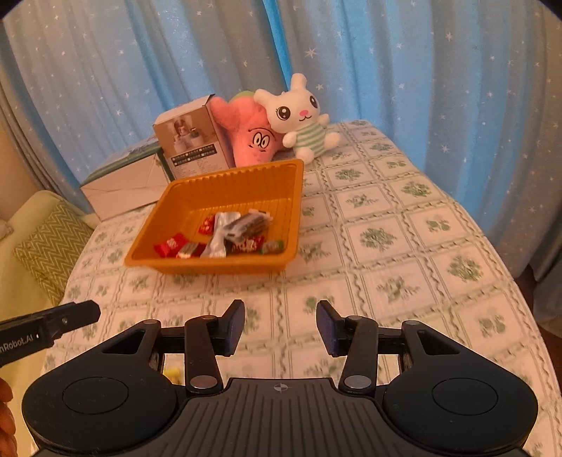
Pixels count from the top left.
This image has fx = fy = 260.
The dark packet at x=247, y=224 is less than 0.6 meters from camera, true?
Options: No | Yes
Yes
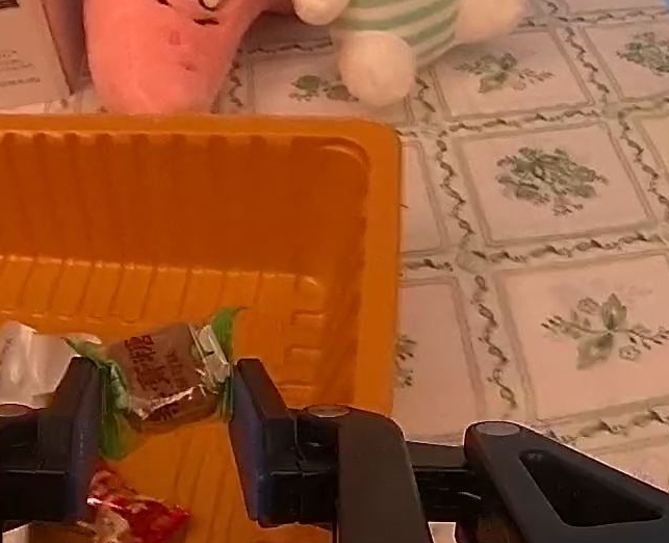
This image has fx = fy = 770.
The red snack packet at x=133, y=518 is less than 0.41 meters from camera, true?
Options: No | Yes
Yes
